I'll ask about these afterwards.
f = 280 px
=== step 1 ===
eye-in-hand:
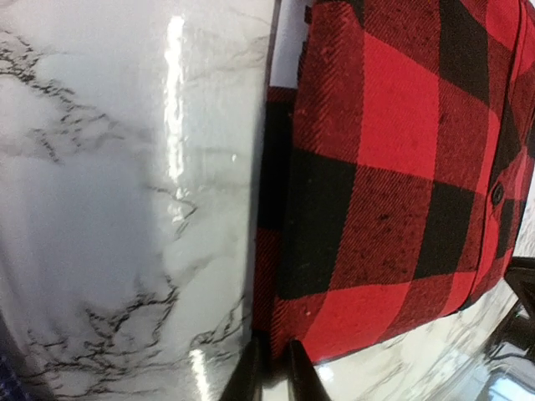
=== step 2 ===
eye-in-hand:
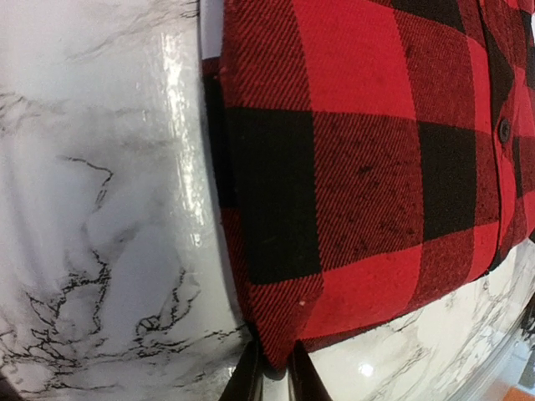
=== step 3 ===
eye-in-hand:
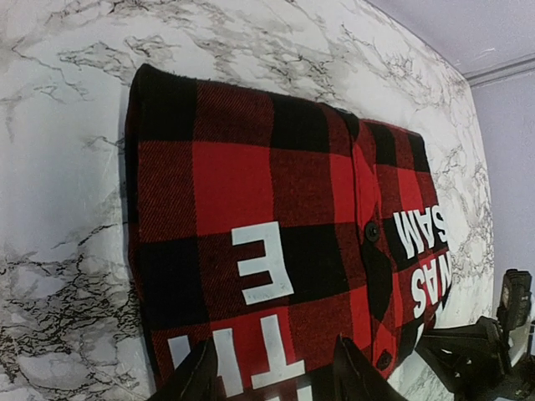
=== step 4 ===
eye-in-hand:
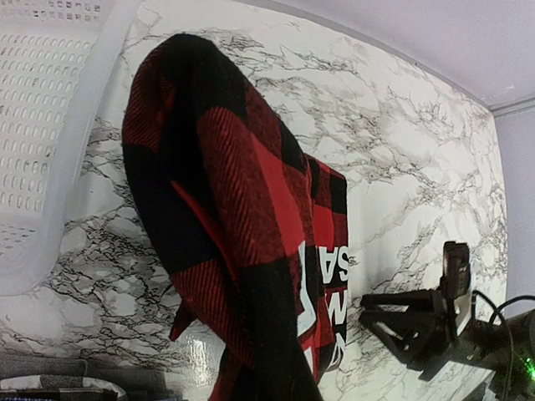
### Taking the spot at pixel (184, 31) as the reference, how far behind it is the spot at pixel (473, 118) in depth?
254 millimetres

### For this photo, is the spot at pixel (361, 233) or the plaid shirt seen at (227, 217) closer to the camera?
The plaid shirt seen at (227, 217)

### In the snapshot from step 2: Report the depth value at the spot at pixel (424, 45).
77 millimetres

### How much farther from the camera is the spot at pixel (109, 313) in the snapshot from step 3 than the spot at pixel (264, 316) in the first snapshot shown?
26 millimetres

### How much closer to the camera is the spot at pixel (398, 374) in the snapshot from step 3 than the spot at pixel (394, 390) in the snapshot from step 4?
88 millimetres

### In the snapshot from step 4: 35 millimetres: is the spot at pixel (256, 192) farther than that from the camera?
Yep

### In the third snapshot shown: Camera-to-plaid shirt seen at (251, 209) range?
126 millimetres

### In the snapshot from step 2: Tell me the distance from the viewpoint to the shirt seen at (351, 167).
72 millimetres

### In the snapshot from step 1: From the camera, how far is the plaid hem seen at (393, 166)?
81 millimetres

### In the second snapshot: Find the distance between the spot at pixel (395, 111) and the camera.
75 millimetres

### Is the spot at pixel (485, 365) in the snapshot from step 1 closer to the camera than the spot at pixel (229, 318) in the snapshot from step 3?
Nope

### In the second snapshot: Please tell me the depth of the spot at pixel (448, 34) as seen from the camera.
81 millimetres

